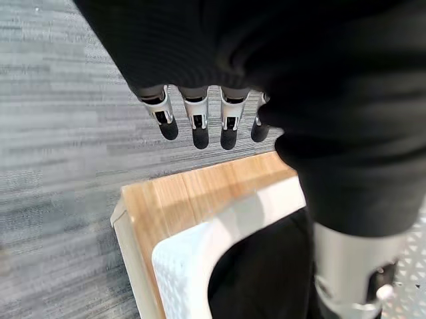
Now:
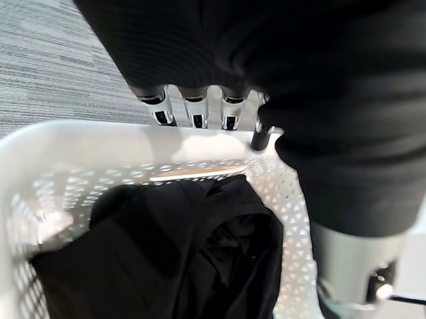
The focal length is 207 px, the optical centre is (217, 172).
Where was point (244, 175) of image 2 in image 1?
hidden
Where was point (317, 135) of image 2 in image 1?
on the gripper
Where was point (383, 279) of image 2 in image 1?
on the gripper
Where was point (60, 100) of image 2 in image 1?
[129, 121]
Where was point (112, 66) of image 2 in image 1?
hidden
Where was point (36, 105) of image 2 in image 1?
[111, 128]
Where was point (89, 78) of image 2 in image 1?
hidden
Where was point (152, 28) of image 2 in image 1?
on the gripper
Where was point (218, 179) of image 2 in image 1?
hidden
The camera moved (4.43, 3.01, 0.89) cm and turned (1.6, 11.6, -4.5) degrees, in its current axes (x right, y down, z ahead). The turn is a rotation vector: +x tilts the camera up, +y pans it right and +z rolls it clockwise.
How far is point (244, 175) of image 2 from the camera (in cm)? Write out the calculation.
In image 1: hidden, so can't triangulate
Depth by eye ≈ 24.8 cm
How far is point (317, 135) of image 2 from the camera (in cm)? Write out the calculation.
In image 1: it moves with the camera, so can't triangulate
Depth by eye ≈ 5.0 cm
